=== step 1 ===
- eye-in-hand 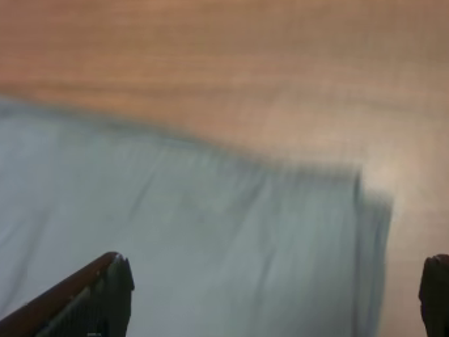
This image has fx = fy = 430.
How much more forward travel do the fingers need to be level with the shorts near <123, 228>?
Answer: 21cm
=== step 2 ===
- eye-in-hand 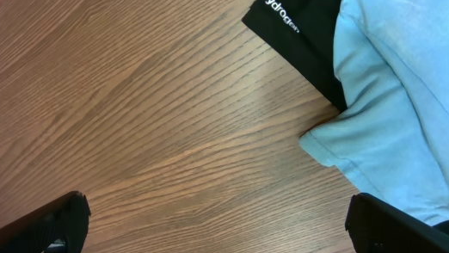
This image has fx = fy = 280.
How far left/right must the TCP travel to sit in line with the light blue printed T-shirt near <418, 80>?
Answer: 17cm to the right
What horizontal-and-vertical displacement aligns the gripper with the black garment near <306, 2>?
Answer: 8cm to the right, 5cm up
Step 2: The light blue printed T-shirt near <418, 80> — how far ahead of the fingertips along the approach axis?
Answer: 15cm
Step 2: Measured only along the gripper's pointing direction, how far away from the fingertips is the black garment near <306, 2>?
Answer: 21cm
